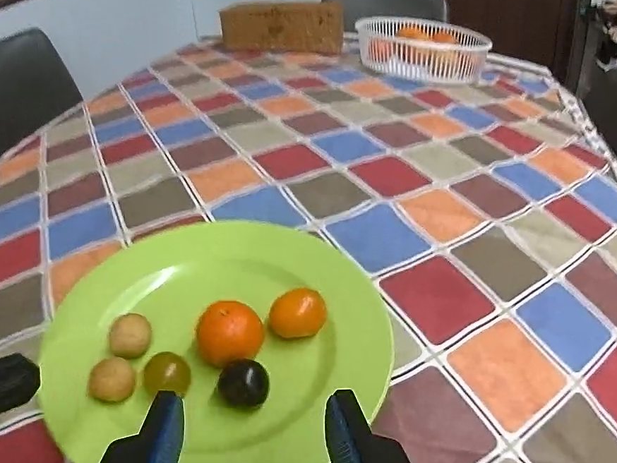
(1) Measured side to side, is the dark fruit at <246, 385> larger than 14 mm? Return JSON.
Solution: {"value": true}
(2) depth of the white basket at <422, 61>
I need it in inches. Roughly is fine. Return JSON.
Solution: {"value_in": 25}
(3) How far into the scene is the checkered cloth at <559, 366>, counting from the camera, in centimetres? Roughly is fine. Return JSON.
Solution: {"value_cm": 24}
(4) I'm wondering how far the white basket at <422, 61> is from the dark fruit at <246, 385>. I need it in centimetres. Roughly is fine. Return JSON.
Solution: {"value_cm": 68}
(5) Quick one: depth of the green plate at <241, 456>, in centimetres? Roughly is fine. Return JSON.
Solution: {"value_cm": 21}
